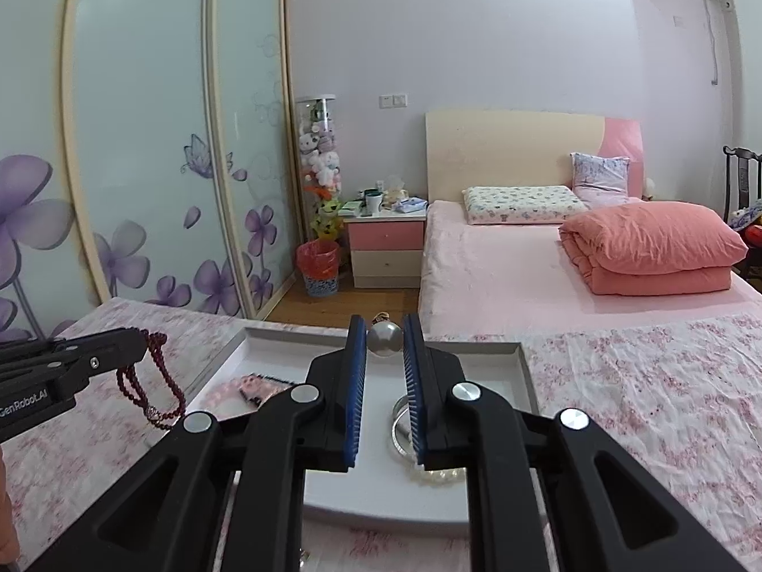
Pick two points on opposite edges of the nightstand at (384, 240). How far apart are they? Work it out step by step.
Real size ≈ 46.9 cm
Opposite edges: (384, 209), (385, 287)
Size in the image = √((385 - 384)² + (287 - 209)²) = 78 px
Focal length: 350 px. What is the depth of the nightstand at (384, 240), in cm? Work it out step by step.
Distance from the camera = focal length · real size / size in the image = 350 · 46.9 / 78 = 210.4 cm
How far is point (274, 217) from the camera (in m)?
2.042
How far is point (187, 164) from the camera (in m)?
1.278
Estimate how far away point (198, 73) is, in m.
1.283
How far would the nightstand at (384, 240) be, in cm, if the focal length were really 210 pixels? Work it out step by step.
Distance from the camera = focal length · real size / size in the image = 210 · 46.9 / 78 = 126.3 cm
